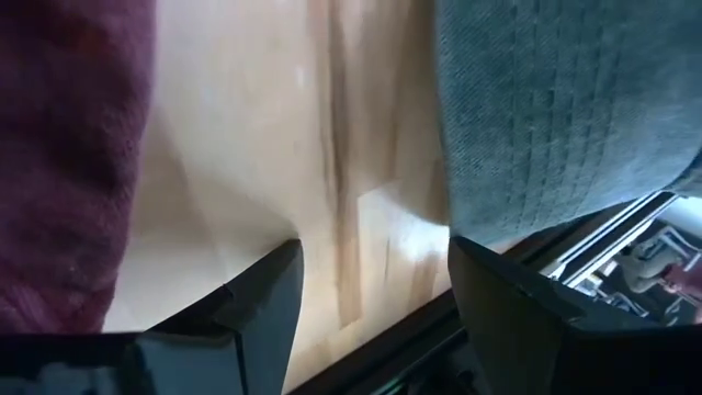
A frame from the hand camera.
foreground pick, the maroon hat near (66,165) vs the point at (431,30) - the maroon hat near (66,165)
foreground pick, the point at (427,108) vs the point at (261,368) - the point at (261,368)
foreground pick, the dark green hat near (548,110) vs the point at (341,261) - the dark green hat near (548,110)
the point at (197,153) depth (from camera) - 7.6 cm
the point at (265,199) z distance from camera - 9.2 cm
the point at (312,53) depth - 7.8 cm
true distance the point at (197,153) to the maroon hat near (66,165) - 2.3 cm
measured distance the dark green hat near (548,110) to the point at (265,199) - 8.5 cm
